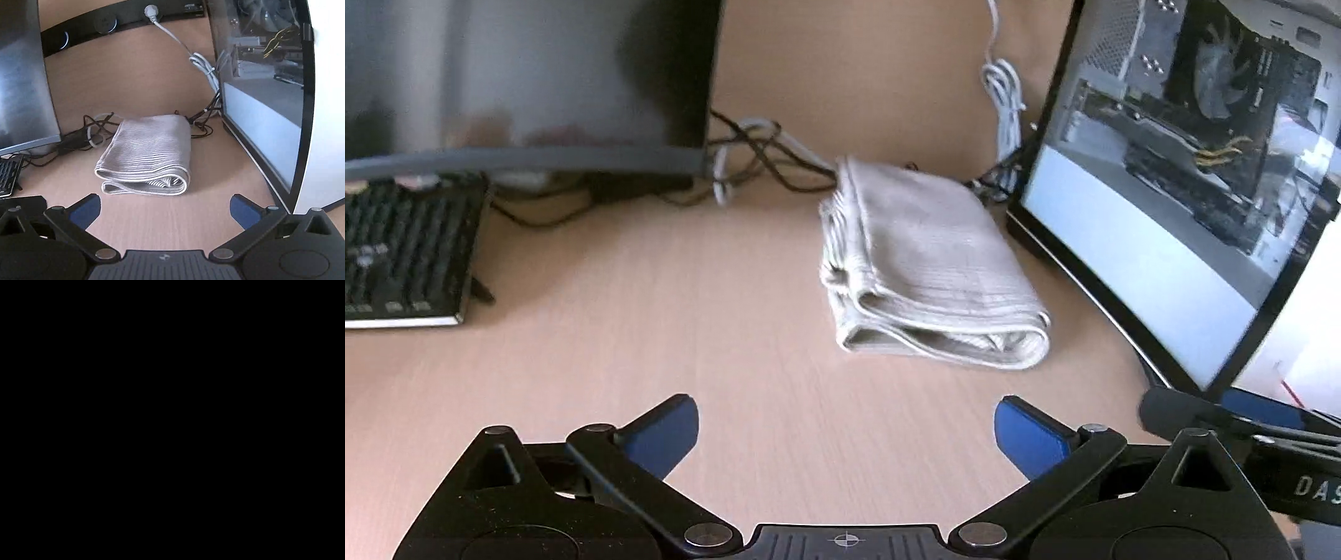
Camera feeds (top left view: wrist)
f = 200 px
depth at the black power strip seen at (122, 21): 45.3 cm.
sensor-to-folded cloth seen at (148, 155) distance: 32.9 cm.
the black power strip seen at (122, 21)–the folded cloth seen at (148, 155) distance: 37.7 cm.
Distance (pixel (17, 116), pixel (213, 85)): 51.8 cm.
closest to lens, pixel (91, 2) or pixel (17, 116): Pixel (17, 116).
